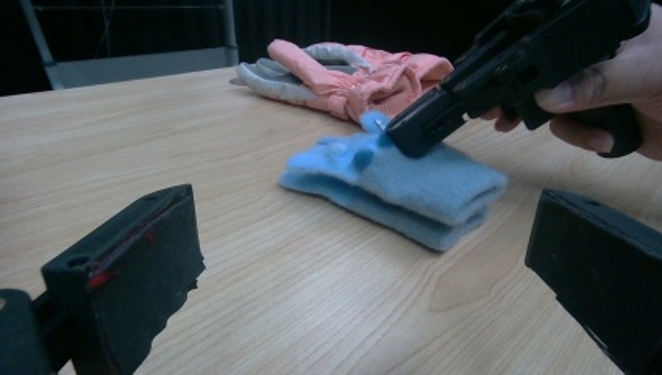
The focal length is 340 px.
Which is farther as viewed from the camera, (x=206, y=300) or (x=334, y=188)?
(x=334, y=188)

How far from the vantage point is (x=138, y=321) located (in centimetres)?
6.9

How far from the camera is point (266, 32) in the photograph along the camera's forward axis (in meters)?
1.468

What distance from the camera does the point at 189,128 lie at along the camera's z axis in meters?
0.319

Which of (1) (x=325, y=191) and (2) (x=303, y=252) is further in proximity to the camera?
(1) (x=325, y=191)

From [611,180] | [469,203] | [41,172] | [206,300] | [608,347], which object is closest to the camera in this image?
[608,347]

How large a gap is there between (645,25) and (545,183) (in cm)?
13.3

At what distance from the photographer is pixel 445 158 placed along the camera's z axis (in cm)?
19.7

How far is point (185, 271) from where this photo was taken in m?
0.086

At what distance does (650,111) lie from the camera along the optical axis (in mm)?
184

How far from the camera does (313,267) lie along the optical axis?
6.96 inches

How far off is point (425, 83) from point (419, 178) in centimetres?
26.5

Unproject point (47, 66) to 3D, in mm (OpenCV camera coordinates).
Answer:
(-1078, -462, 1282)

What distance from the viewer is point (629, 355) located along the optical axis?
0.062 meters

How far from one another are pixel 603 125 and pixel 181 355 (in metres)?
0.255

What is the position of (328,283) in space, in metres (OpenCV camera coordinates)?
(0.000, 0.048, 0.168)

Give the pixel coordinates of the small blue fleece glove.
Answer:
(406, 191)

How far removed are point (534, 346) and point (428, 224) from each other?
0.073 metres
